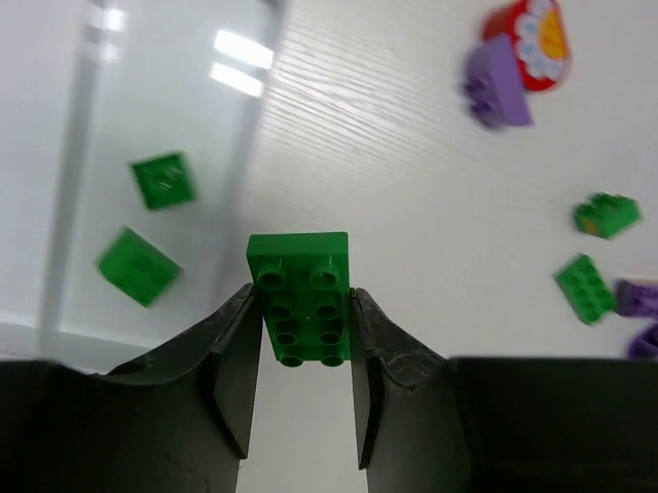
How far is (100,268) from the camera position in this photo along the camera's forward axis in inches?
10.85

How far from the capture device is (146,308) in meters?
0.298

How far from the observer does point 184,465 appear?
69 millimetres

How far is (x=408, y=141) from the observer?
0.989 feet

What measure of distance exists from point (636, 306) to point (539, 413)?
0.433 metres

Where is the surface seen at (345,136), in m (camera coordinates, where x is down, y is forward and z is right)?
(-0.083, 0.292, 0.018)

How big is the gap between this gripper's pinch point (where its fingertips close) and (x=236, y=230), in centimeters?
16.1

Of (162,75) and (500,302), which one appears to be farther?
(500,302)

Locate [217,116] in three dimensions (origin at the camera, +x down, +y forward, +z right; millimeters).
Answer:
(-90, 271, -70)

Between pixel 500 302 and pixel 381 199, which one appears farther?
pixel 500 302

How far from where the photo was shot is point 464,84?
0.296 m

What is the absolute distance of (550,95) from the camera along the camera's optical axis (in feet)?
1.021

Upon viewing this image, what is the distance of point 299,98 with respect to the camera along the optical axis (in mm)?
279

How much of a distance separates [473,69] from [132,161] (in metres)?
0.240

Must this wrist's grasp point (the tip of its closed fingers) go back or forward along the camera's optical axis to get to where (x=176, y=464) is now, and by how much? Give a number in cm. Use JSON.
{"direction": "back", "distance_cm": 8.3}

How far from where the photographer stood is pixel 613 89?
1.049ft

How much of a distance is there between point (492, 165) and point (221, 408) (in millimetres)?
300

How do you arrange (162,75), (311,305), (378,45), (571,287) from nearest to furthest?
(311,305)
(162,75)
(378,45)
(571,287)

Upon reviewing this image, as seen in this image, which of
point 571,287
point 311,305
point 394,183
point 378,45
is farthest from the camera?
point 571,287

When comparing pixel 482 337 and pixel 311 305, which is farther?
pixel 482 337

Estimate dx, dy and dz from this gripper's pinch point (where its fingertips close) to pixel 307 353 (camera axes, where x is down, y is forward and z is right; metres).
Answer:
(0.024, 0.008, 0.000)

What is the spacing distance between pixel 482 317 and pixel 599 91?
0.206 metres

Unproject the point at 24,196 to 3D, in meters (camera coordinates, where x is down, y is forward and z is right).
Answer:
(-0.035, 0.262, -0.195)

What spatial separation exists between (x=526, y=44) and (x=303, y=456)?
1.221 ft

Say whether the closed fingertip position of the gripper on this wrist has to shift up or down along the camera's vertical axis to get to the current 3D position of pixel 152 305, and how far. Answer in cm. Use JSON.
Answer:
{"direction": "down", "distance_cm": 2.4}

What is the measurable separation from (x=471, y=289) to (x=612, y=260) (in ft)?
0.464

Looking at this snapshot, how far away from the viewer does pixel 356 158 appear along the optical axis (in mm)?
298
